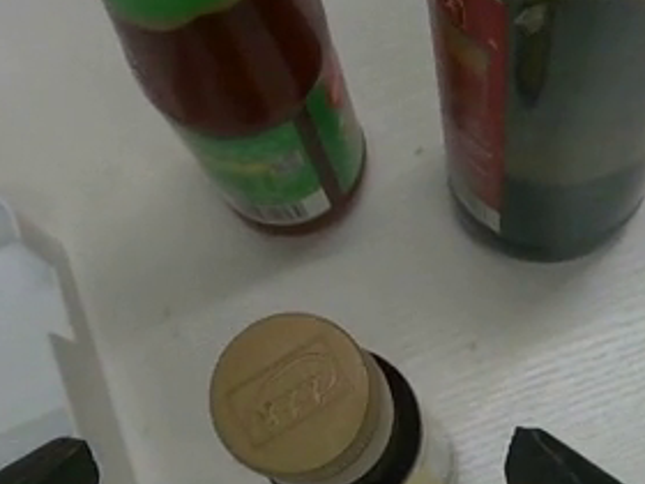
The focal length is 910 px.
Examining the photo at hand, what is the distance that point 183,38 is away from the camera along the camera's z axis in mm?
207

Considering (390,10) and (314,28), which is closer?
(314,28)

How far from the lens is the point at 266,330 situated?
0.152 m

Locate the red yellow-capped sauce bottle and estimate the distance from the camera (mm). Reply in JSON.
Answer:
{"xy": [229, 31], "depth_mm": 209}

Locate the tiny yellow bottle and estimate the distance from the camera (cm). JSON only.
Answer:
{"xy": [348, 434], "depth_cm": 14.4}

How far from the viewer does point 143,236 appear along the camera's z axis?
1.088 ft

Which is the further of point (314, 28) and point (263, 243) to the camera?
point (263, 243)

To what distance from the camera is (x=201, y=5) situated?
0.656ft

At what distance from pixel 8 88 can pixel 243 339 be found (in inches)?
9.86

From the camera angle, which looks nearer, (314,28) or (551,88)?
(551,88)

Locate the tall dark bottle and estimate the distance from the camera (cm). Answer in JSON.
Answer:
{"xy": [581, 8], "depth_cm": 16.7}

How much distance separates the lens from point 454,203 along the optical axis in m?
0.316

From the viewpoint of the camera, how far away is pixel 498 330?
0.980 feet

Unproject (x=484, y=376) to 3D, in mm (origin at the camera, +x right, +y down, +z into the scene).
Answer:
(53, 44, 294)

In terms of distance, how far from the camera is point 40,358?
1.050 ft

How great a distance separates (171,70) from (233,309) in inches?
4.64

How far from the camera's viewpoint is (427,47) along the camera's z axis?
0.339 m

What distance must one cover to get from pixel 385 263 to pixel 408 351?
0.105ft

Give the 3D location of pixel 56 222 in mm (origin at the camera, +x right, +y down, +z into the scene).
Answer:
(-99, -7, 340)

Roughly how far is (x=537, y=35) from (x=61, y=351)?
0.625ft
